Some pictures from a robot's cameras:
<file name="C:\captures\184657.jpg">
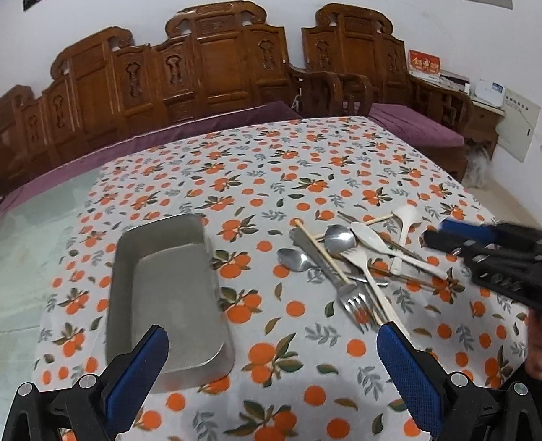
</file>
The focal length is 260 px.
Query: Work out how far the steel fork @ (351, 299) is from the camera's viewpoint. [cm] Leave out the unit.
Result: 28.1
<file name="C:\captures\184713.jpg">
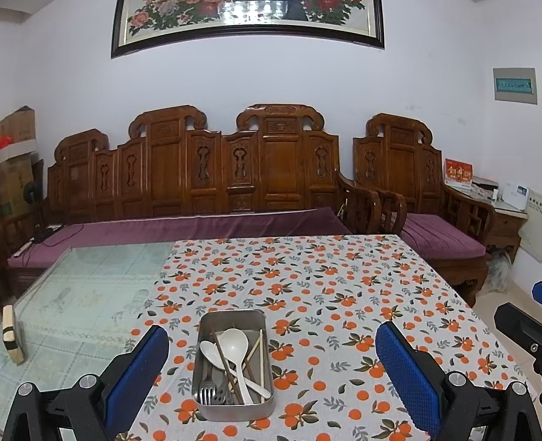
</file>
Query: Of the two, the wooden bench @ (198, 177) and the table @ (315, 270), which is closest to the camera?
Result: table
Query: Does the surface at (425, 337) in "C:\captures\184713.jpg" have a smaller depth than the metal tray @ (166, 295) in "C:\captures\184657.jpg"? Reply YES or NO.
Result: NO
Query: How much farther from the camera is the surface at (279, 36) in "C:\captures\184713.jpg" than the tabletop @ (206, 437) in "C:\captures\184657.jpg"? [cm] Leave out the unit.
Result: 116.1
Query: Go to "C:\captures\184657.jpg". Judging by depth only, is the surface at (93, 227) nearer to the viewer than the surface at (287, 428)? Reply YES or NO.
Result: NO
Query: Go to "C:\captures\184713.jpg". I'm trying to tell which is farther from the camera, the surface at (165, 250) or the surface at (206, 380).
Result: surface at (165, 250)
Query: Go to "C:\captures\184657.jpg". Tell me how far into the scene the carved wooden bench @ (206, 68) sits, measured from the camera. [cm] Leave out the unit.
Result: 115.0
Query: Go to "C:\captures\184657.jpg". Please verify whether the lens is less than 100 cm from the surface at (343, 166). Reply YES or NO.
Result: YES
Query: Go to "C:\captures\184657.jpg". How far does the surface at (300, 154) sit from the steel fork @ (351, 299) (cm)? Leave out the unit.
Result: 37.8
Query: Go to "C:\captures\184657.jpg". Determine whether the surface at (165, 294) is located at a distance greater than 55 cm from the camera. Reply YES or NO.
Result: NO
